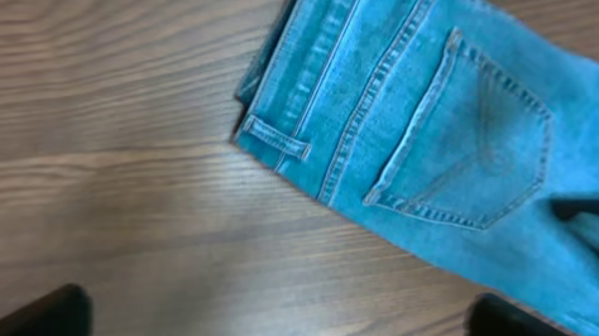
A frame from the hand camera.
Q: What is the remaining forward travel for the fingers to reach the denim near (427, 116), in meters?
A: 0.227 m
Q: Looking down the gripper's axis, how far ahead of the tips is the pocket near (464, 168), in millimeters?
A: 219 mm
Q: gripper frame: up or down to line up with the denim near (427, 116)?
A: Down
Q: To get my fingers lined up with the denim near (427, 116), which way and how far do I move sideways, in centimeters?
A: Right: 11.2 cm
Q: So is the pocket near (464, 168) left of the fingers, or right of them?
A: Right
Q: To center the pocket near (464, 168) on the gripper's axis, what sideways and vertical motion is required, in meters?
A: Right: 0.145 m and down: 0.075 m
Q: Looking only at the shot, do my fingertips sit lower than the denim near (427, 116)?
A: Yes
